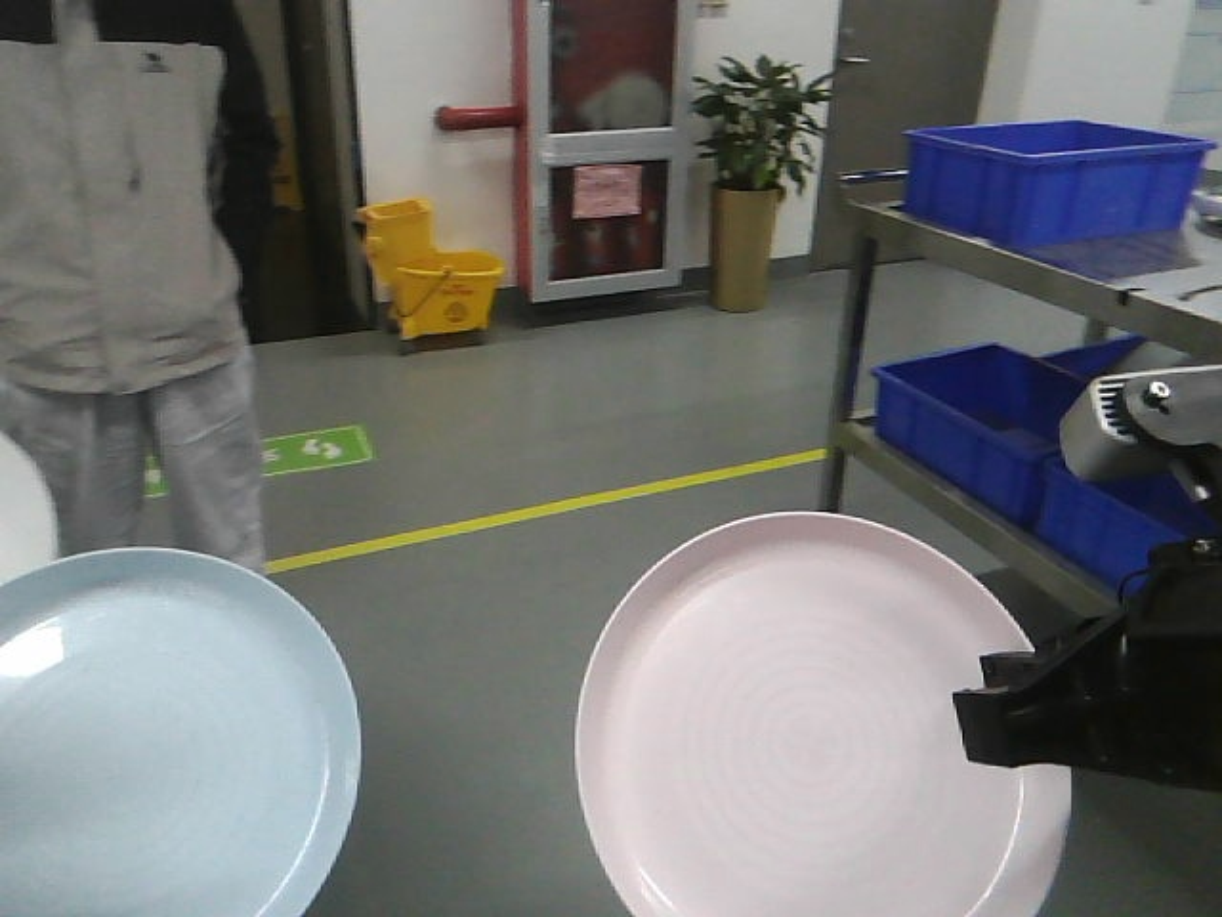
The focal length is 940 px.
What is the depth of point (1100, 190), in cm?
167.5
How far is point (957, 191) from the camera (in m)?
1.912
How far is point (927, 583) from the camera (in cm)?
39.2
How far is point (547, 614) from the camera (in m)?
2.153
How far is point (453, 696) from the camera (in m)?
1.944
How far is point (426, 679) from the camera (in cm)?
201.0
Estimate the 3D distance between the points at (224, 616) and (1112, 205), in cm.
176.1
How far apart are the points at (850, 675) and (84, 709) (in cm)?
31.7
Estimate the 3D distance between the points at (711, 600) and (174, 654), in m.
0.236
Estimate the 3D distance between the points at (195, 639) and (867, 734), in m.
0.293
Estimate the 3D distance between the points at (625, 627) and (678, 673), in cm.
3.0
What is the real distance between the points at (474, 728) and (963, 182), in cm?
146.0
